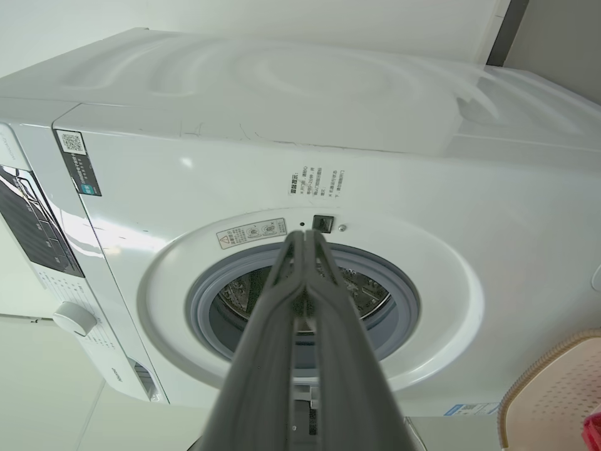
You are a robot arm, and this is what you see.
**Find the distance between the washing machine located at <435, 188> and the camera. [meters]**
Close to 0.289 meters.

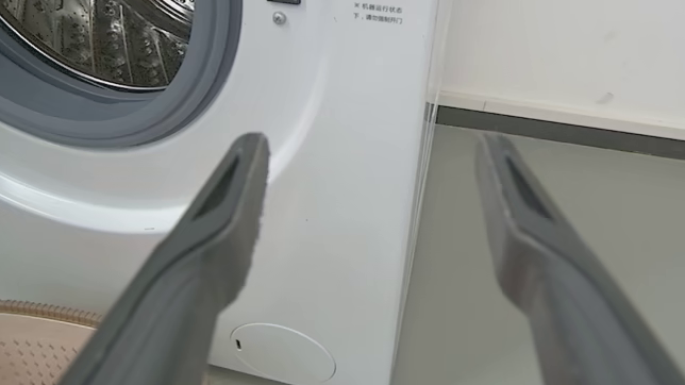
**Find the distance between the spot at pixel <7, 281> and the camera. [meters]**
Close to 0.625 meters.

